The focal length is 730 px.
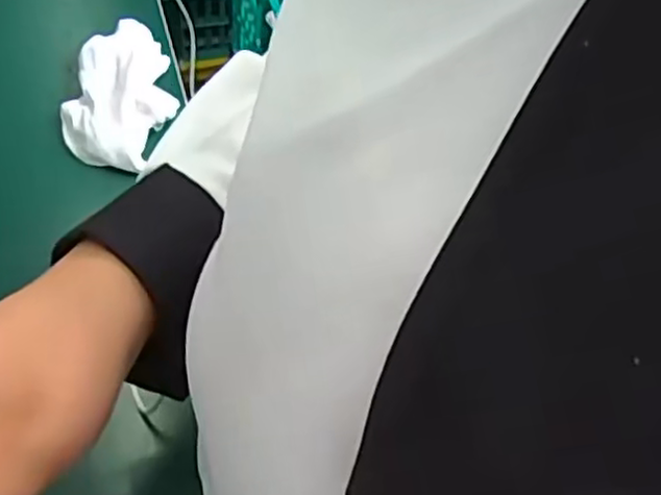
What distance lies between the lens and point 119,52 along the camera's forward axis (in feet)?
1.824

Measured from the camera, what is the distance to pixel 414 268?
0.169 meters

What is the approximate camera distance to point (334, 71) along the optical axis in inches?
7.40

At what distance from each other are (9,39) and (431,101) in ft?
1.836

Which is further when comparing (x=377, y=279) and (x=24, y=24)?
(x=24, y=24)

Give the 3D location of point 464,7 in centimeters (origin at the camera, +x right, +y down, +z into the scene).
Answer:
(3.2, -5.9, 17.7)

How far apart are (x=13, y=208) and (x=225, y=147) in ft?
1.525

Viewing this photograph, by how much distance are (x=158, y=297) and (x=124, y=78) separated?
1.078 feet

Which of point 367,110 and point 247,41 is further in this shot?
point 247,41

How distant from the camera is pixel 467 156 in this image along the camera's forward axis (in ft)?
0.549

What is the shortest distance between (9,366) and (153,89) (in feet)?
1.259

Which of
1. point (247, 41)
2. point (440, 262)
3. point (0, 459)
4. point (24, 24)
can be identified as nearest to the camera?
point (440, 262)

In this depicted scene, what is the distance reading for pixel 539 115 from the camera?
6.22 inches

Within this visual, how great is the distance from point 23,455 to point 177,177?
114mm

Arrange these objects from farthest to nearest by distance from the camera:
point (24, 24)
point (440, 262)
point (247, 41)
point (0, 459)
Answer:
point (247, 41), point (24, 24), point (0, 459), point (440, 262)

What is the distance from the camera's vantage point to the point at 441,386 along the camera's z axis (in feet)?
0.510

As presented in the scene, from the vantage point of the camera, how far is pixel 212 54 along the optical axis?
1007 mm

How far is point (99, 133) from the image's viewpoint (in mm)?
525

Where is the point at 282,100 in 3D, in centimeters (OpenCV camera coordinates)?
(-1.3, -3.9, 19.1)

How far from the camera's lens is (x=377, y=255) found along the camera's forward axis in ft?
0.569

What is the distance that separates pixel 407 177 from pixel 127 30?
18.33 inches

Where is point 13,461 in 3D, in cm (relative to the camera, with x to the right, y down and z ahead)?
(-8.6, 5.7, 19.7)
